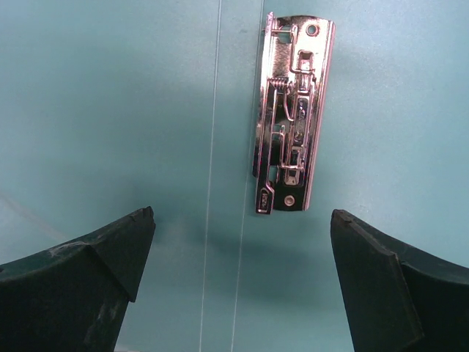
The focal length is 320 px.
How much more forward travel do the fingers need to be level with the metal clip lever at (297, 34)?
6.9 cm

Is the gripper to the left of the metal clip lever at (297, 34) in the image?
yes

